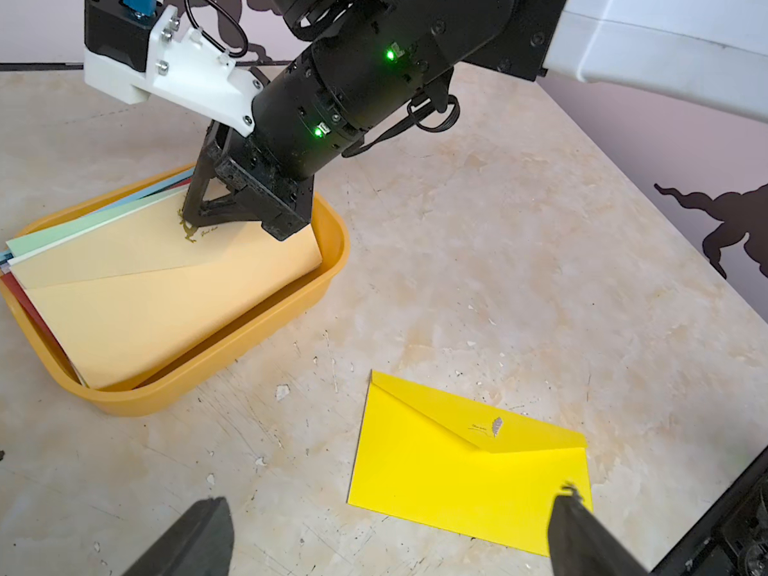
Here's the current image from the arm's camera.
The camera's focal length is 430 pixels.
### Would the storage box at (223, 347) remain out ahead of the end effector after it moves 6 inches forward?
Yes.

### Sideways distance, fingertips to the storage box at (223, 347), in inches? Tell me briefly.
Approximately 4.4 inches left.

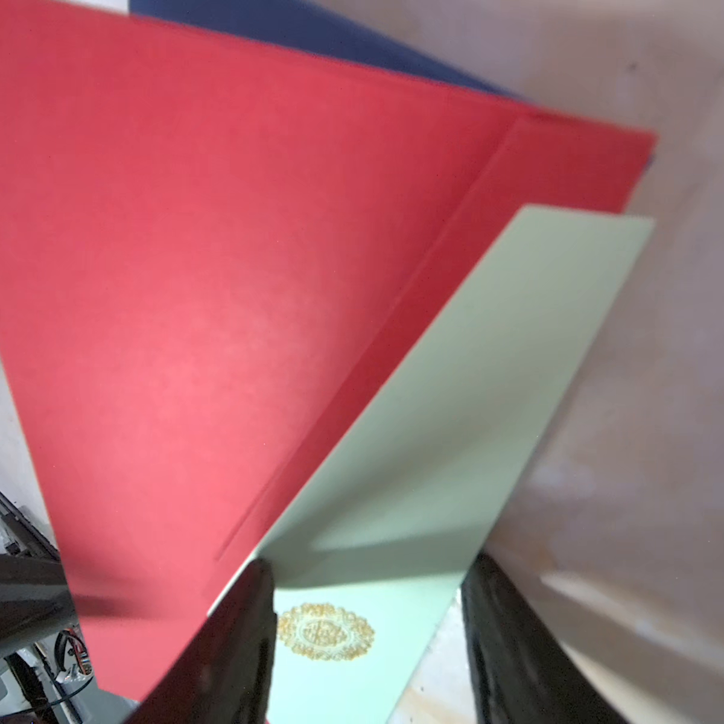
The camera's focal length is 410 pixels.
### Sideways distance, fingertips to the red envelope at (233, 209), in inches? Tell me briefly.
Approximately 0.9 inches left.

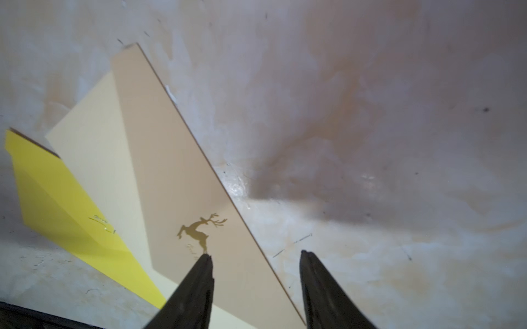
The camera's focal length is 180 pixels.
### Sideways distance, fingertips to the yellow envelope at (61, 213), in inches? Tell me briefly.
Approximately 7.6 inches left.

